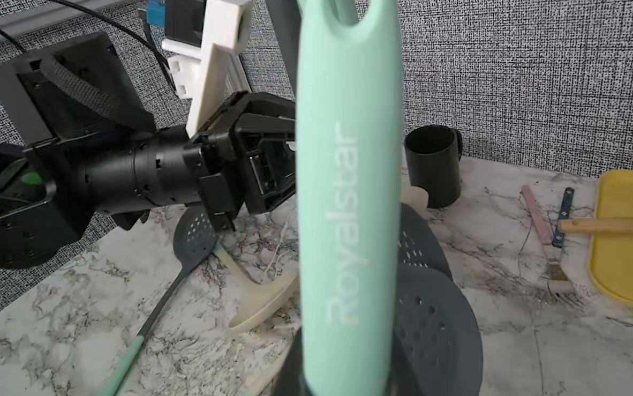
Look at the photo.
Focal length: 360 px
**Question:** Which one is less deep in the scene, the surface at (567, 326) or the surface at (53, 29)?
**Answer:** The surface at (567, 326).

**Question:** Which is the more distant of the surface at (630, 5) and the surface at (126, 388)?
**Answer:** The surface at (126, 388).

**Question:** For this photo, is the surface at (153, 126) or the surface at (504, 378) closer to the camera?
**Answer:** The surface at (153, 126).

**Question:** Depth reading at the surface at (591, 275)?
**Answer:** About 0.409 m.

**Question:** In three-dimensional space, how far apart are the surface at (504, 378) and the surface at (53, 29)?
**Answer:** About 0.903 m.

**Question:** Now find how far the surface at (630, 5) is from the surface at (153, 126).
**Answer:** About 0.554 m.

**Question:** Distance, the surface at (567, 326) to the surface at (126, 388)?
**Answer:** About 0.528 m.

